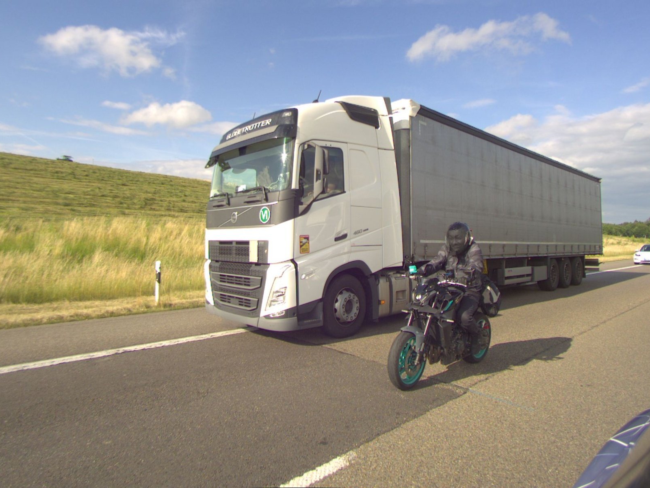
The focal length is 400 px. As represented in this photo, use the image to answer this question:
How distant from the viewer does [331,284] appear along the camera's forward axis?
6074 millimetres

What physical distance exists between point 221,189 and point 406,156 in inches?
135

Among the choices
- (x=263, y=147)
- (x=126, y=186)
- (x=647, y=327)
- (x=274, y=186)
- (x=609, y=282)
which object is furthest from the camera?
(x=126, y=186)

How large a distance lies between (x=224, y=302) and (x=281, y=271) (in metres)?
1.55

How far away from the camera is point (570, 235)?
1377 centimetres

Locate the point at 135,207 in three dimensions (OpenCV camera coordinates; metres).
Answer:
(-16.53, -3.04, 34.05)

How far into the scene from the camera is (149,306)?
9.02 meters

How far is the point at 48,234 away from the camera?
1822cm

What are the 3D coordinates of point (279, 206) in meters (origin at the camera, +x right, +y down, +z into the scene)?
(-0.64, -0.50, 5.58)

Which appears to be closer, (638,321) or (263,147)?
(263,147)

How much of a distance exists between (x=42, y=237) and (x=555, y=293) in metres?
20.6

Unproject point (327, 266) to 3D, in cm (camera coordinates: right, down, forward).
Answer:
(3, 32, 596)

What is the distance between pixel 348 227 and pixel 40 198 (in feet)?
109

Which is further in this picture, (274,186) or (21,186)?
(21,186)

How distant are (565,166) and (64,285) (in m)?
15.4

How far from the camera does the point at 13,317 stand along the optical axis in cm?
732

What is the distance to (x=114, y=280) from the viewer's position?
11327 millimetres

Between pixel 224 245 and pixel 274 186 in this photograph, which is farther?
pixel 224 245

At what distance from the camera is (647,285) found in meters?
14.3

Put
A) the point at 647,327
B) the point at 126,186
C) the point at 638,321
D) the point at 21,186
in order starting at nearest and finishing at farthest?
the point at 647,327
the point at 638,321
the point at 21,186
the point at 126,186

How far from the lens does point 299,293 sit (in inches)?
222

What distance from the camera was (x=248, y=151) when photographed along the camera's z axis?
6652 mm

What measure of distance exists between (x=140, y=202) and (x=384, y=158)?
34.9m
